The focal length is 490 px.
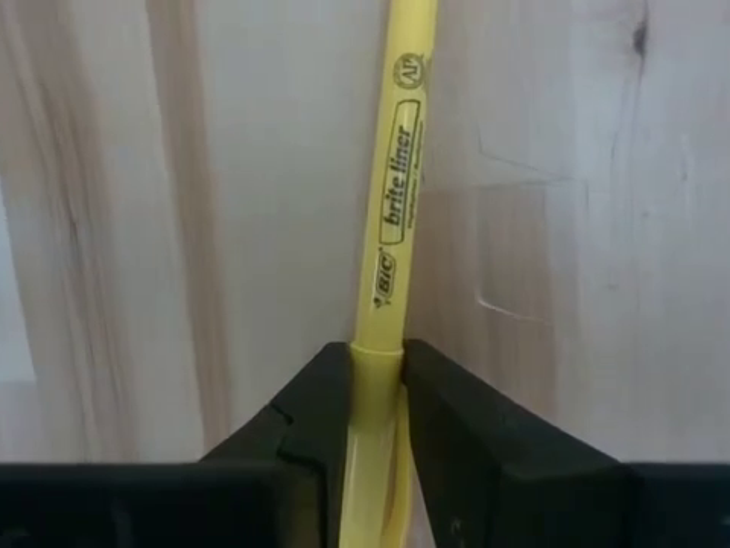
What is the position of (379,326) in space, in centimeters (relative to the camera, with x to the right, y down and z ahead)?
(0.3, 1.1, 10.0)

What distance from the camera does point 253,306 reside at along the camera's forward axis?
11.0 centimetres

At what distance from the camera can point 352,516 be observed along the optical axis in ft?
0.343

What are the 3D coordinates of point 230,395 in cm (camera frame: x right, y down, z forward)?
(-3.2, 2.8, 11.4)

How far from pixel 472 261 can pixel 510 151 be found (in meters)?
0.023

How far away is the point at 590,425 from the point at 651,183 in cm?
5.2

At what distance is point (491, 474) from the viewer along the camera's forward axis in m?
0.063

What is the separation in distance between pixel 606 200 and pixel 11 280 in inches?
5.32

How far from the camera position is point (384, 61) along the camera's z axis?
0.100 metres

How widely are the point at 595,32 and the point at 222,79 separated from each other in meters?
0.074

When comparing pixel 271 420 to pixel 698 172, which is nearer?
pixel 271 420

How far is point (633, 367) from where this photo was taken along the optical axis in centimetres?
10.7

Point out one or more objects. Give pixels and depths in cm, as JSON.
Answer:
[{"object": "yellow highlighter", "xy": [393, 213], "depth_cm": 9.9}]

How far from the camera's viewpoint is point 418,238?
4.16 inches

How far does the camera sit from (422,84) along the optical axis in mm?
97

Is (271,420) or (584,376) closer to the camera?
(271,420)

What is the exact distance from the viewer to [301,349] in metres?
0.111
